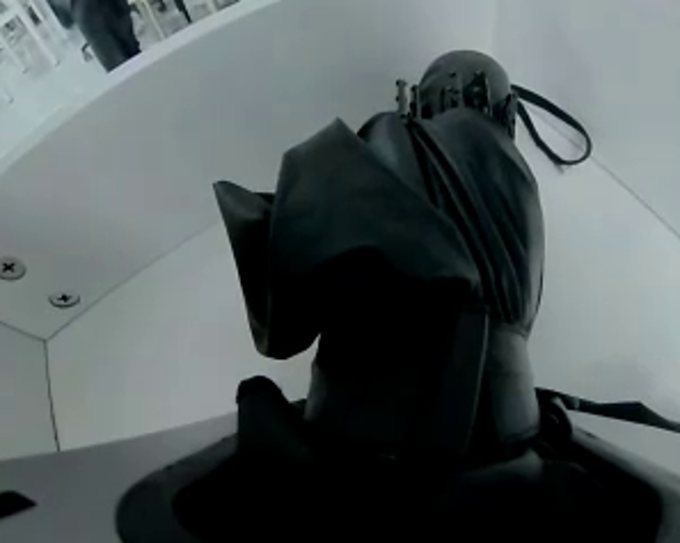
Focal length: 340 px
Depth of the umbrella at (x=413, y=266) from the viewer in centimetres? Number only.
=> 8.8
closer one? point (x=605, y=74) / point (x=140, y=425)
=> point (x=605, y=74)
In this picture, how far from the camera is point (x=564, y=315) in centimetres? Number only.
=> 11.0
Can you tell how far point (x=101, y=255) is from the camera in centimetres? Number only.
=> 14.6
How far does the umbrella at (x=413, y=266) sit from point (x=140, y=425) in centimetres? Number only.
=> 12.8
How far from the camera would you say point (x=497, y=49) is in centimetres? Number only.
=> 14.2
Give me the depth of point (x=182, y=310). (in centimetres) Number only.
=> 14.9
